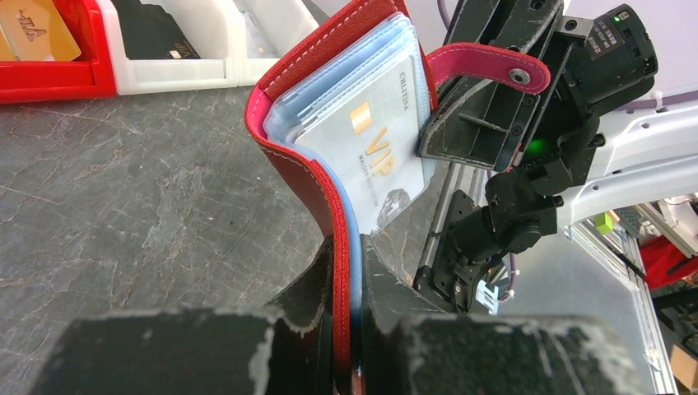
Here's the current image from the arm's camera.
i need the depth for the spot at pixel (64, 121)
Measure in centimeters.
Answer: Roughly 30.0 centimeters from the viewpoint.
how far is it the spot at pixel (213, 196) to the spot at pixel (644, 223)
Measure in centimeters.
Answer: roughly 132.7 centimeters
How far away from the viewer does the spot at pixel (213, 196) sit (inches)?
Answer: The spot at pixel (213, 196) sits about 13.5 inches away.
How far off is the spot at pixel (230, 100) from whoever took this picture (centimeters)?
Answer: Approximately 41.1 centimeters.
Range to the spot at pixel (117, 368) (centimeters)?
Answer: The depth is 3.1 centimeters.
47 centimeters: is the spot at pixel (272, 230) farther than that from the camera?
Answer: No.
